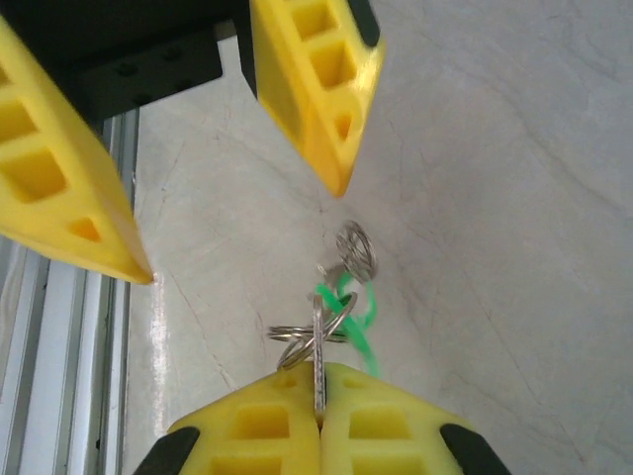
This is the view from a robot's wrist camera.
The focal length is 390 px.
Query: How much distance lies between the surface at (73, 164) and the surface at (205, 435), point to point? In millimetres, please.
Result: The distance from the surface at (73, 164) to the surface at (205, 435) is 61 millimeters.
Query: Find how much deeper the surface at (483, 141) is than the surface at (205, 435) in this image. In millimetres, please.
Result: Measured from the camera, the surface at (483, 141) sits behind the surface at (205, 435) by 285 millimeters.
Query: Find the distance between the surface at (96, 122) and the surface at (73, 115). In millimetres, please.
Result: Taking depth into account, the surface at (96, 122) and the surface at (73, 115) are 40 millimeters apart.
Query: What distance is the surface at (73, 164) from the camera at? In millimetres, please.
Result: Along the camera's viewing axis, the surface at (73, 164) is 82 millimeters out.
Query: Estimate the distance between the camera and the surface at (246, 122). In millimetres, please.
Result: The camera sees the surface at (246, 122) at a depth of 355 millimeters.
